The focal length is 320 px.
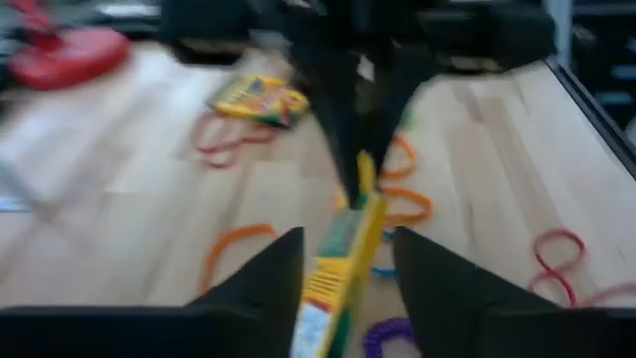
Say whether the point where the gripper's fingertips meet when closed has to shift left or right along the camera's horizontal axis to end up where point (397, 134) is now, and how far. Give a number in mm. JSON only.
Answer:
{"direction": "right", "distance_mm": 29}

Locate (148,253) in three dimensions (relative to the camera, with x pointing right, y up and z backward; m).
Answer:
(-0.131, -0.054, -0.243)

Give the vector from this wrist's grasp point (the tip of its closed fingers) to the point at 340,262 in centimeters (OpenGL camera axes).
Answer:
(-0.1, -1.8, -4.1)

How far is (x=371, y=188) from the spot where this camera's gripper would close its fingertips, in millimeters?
61

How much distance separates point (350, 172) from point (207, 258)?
137 mm

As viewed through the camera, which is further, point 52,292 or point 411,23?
point 52,292

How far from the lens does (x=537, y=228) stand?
0.762 ft

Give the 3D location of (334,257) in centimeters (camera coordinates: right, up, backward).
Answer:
(0.7, -3.6, -15.5)

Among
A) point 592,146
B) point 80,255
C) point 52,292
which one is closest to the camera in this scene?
point 52,292

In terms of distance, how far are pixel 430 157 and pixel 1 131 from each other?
486 millimetres

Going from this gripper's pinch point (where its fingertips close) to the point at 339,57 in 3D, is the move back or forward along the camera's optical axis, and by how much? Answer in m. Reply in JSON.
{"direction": "forward", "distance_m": 0.037}

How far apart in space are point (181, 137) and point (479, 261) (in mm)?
301

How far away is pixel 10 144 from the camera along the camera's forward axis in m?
0.356

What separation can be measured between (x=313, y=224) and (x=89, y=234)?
183 mm

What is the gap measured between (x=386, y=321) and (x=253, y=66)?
1.207ft

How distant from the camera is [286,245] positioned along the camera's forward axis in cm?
8.8

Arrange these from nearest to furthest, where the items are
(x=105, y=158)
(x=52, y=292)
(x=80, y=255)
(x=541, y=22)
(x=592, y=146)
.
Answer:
(x=541, y=22), (x=52, y=292), (x=80, y=255), (x=592, y=146), (x=105, y=158)

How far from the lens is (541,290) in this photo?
201 mm

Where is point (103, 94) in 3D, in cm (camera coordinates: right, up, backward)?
(-28.5, 11.4, -41.8)

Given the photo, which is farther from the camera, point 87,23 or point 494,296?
point 87,23

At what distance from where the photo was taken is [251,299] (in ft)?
0.194

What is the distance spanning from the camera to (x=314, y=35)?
0.145 meters

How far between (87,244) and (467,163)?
1.058 feet

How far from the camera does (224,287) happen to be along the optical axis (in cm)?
6.4

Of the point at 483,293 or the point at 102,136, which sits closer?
the point at 483,293

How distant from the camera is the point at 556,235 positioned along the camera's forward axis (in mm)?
227

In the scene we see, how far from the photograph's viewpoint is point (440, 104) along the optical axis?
13.61 inches
